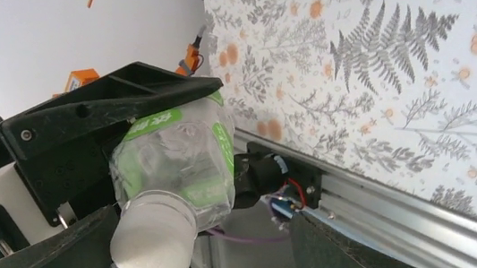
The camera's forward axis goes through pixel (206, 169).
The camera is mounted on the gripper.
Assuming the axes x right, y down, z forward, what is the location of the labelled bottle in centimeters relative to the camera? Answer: (-1.6, -0.2, 16.8)
